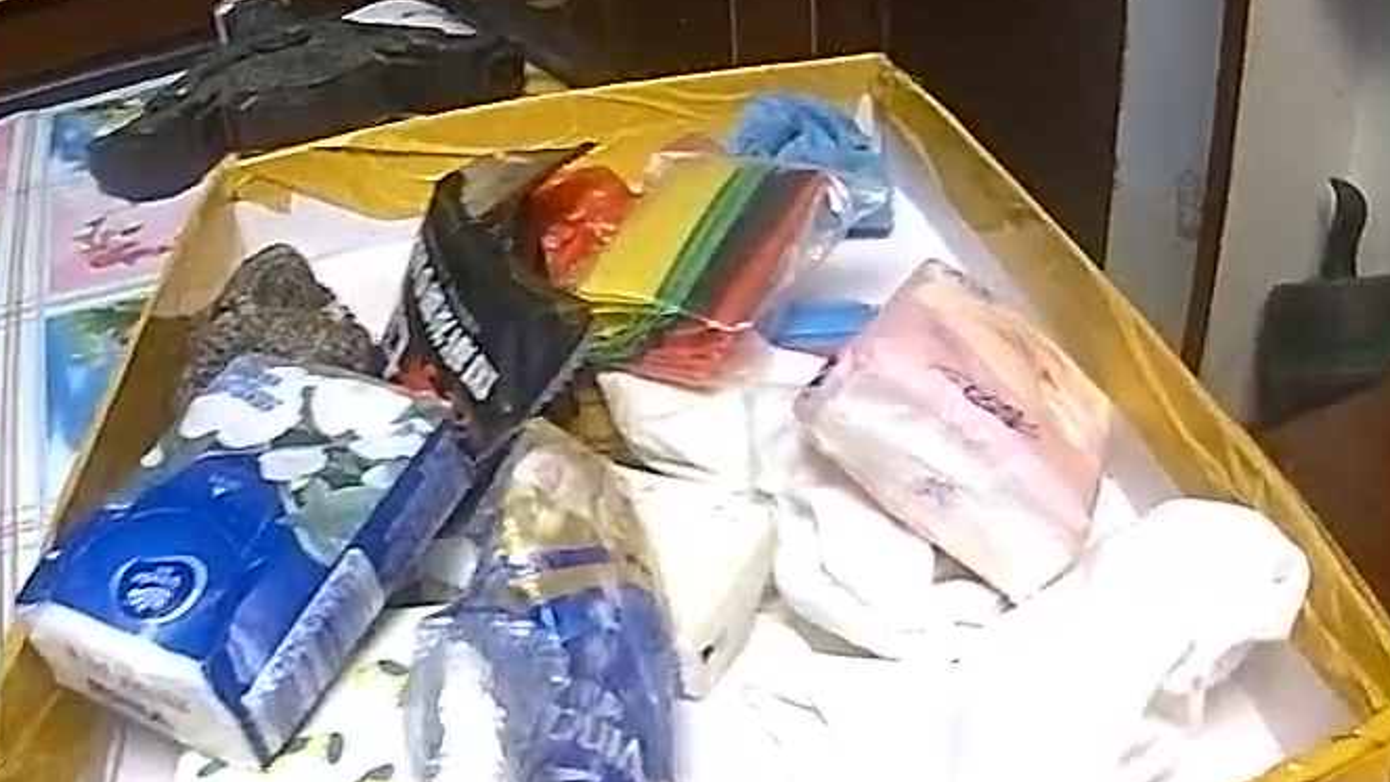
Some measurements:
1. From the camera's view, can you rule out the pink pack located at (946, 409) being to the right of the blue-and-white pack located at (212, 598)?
no
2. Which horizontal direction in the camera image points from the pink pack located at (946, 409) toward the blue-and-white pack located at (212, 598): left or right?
left
